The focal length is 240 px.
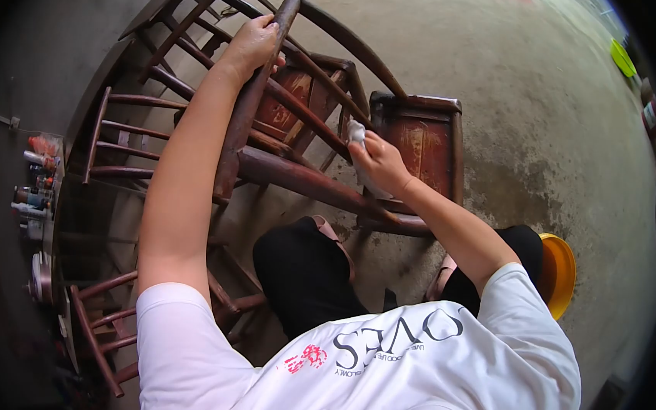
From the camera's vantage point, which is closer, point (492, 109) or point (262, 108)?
point (262, 108)

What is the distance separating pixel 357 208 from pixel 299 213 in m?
0.541

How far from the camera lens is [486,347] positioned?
0.158m

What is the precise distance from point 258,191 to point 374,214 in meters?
0.646

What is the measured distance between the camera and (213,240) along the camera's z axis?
965 millimetres

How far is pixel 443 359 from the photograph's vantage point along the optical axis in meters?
0.175

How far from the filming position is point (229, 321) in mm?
597

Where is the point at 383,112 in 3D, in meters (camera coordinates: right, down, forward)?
(0.144, -0.236, 0.561)

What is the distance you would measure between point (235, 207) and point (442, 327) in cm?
94.9

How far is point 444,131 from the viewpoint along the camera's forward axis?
0.534m

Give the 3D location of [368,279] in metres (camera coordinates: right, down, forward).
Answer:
(0.145, 0.262, 0.798)

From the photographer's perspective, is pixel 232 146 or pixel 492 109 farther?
pixel 492 109

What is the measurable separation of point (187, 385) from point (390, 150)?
1.323ft

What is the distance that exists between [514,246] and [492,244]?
18.0 cm

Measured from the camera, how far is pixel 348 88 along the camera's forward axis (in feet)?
2.249

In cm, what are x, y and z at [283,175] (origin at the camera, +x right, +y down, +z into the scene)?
(-5.5, -3.7, 28.9)

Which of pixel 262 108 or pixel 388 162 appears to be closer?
pixel 388 162

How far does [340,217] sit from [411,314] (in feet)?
2.001

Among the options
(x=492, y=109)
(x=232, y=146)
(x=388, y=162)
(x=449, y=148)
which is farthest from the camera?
(x=492, y=109)

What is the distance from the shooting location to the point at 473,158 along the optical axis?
765 millimetres

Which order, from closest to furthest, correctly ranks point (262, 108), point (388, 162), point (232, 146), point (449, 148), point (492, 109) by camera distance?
point (232, 146) → point (388, 162) → point (449, 148) → point (262, 108) → point (492, 109)

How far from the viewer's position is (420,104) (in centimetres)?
53.3

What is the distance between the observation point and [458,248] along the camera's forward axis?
30.9cm
